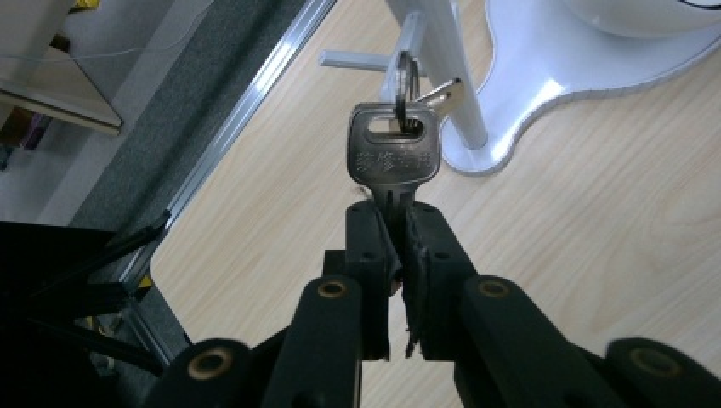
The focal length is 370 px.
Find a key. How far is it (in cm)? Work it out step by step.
Location: (393, 157)
Endpoints: (392, 105), (396, 227)
Span in pixels = √((396 - 392)² + (227 - 105)²) = 122 px
Actual span ≈ 3.9 cm
Distance from the camera = focal length × actual span / span in pixels = 370 × 3.9 / 122 = 11.8 cm
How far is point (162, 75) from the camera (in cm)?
158.8
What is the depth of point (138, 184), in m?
1.550
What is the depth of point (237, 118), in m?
1.388
